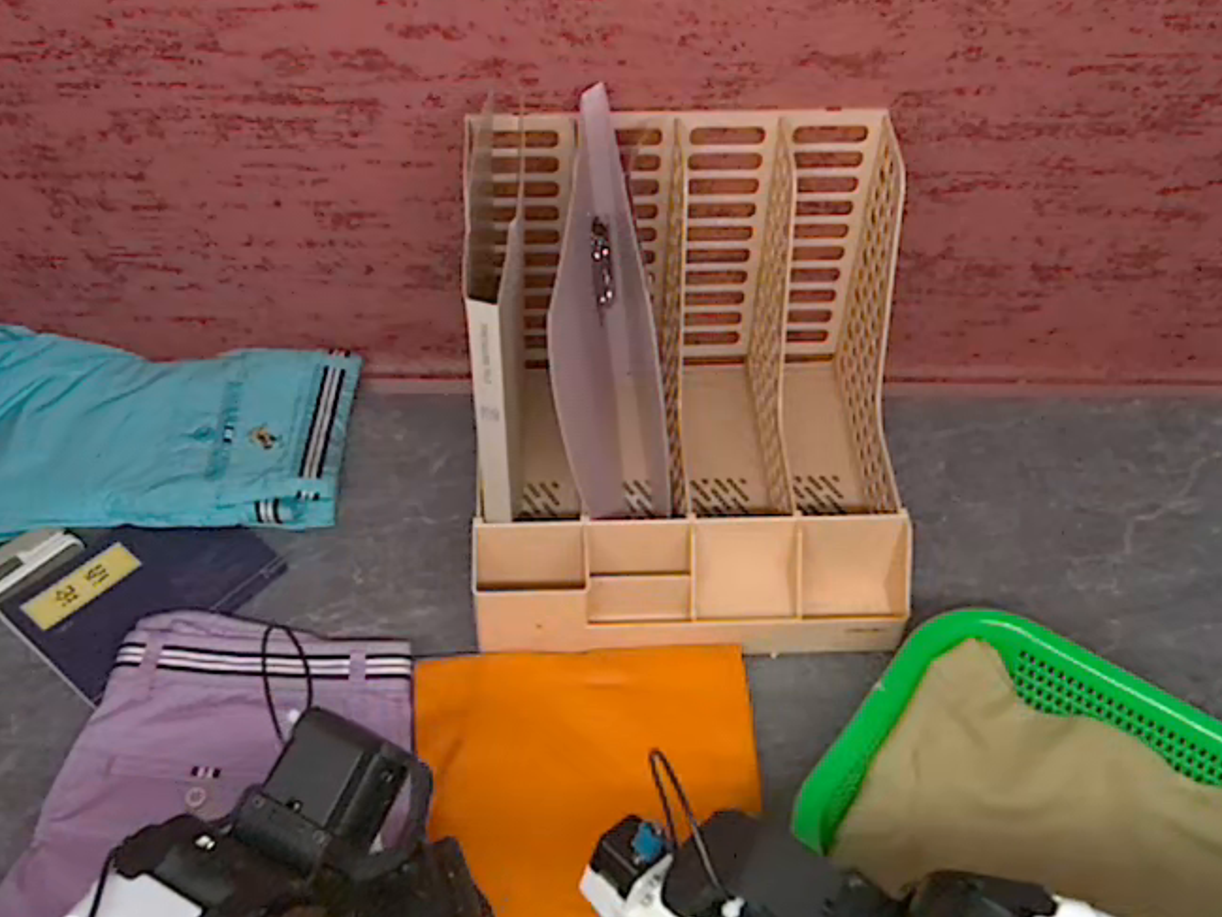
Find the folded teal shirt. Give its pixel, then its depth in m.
(51, 435), 1.155 m
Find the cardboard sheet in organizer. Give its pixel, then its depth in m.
(492, 324), 0.864 m
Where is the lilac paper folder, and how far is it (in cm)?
(611, 403), 120.1 cm
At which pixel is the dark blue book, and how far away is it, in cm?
(80, 624), 105.0 cm
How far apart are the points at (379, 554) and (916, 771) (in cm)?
46.0
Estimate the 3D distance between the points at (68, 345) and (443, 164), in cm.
40.0
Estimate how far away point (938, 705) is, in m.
0.931
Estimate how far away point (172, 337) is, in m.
1.226
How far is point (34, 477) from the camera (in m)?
1.128
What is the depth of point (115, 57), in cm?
100.9
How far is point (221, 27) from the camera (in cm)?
98.7
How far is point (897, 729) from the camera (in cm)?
92.6
